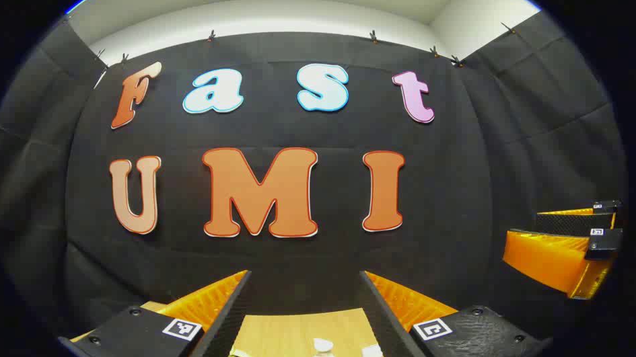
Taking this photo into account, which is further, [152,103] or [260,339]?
[152,103]

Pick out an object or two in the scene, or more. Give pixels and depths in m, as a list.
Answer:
- wooden bench [278, 337]: 0.549 m

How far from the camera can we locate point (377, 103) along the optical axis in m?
0.79

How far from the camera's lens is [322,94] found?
0.76 meters

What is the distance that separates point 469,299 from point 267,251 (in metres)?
1.11

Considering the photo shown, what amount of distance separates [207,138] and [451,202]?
1.01 metres

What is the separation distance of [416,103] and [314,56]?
49.0 centimetres

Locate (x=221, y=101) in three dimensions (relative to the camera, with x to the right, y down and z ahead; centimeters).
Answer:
(-36.0, -33.6, 70.6)

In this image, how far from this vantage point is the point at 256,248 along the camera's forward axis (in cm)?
67.9

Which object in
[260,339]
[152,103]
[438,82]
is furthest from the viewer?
[438,82]

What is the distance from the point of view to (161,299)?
59.5cm

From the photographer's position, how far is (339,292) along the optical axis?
2.363 feet

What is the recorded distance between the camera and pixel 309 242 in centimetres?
70.8

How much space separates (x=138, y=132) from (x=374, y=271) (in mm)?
1151

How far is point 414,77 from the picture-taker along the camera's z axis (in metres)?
0.83

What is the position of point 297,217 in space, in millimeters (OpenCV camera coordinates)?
(-68, 147, 699)

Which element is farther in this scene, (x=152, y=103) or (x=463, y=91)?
(x=463, y=91)

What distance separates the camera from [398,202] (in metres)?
0.77
